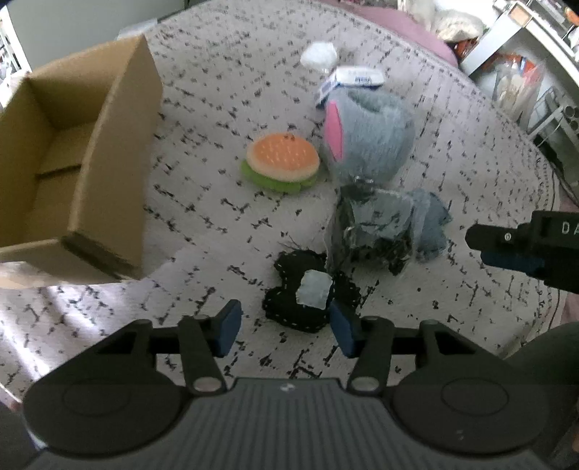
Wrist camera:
(1) What's the distance to the crumpled tissue seen at 318,56 from the camera position? In metres, please. Return JSON.
Solution: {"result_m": 0.27}
(2) Checking: how far is the grey-blue fluffy plush seen at 366,141 from my camera right now? In metres, please. Return JSON.
Solution: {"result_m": 0.18}
(3) Not the pixel distance, the real one: how far is the pale tag seen at 308,295 from the open cardboard box seen at 72,170? In metres, please. Return JSON.
Solution: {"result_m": 0.25}
(4) Which sits in front relative to the camera, the pale tag seen at 308,295 or the small white-blue packet seen at 353,78? Return JSON.
Solution: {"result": "pale tag"}
(5) Give me the range from the camera to the surface at 212,66. In metres, please. Return JSON.
Solution: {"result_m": 0.27}
(6) depth from camera for the burger plush seen at 280,163
In metres, please. Return JSON.
Solution: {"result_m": 0.20}
(7) Depth to the open cardboard box seen at 72,170, please. In metres, please. Return JSON.
Solution: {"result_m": 0.20}
(8) In three-dimensional space, how far apart are the grey-blue fluffy plush seen at 366,141 and the denim heart cushion seen at 431,224? In metres, please. Return JSON.
Solution: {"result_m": 0.09}
